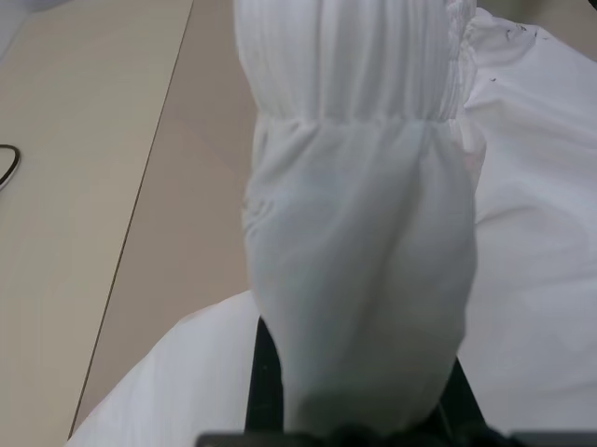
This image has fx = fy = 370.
What's the depth to the shorts near <359, 243>? About 6.6 cm
Depth estimate for point <312, 328>, please. About 6.8 cm
the depth at point <403, 177>? About 6.6 cm
Depth of point <161, 281> from the viewer? About 25.9 cm
